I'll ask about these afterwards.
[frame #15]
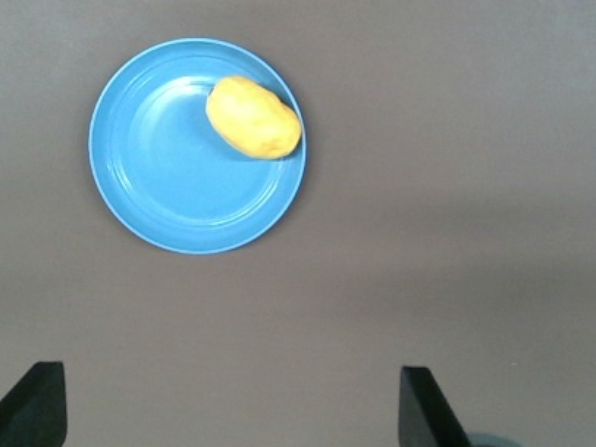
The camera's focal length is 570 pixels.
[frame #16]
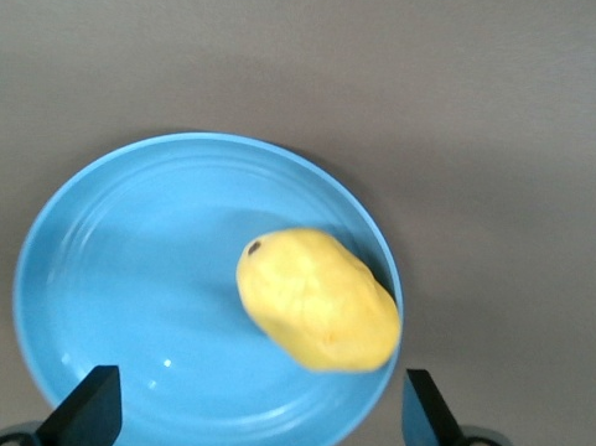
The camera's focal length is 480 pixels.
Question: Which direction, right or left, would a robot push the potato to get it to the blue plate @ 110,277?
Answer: left

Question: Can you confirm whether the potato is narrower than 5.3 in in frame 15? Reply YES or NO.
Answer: YES

